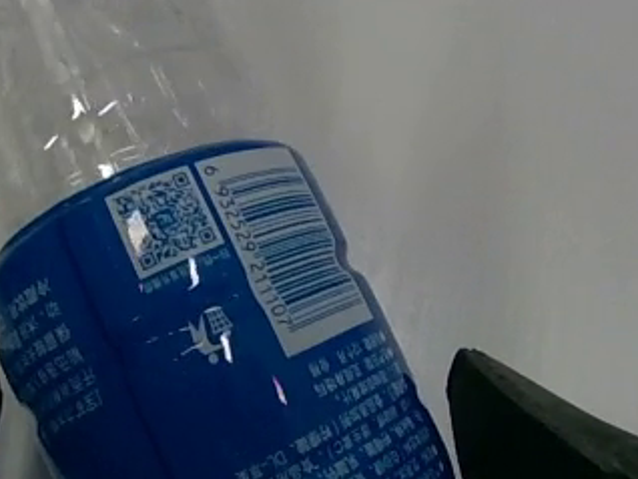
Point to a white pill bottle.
This photo doesn't show any white pill bottle.

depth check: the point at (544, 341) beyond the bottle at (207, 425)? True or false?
true

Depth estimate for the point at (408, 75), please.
Roughly 20 cm from the viewpoint.

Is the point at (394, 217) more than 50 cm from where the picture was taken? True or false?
false

